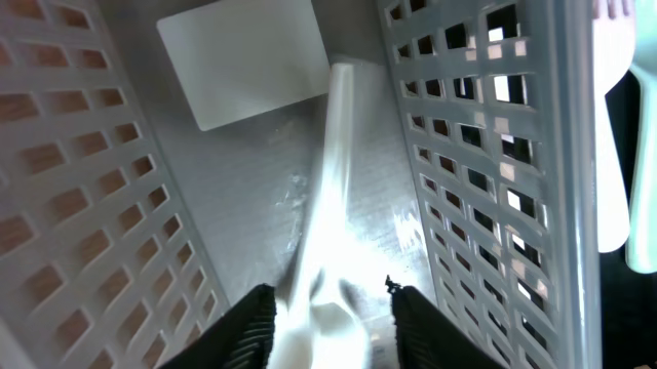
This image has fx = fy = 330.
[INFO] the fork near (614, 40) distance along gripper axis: 7.2cm
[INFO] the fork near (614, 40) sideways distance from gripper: Right by 11.3cm
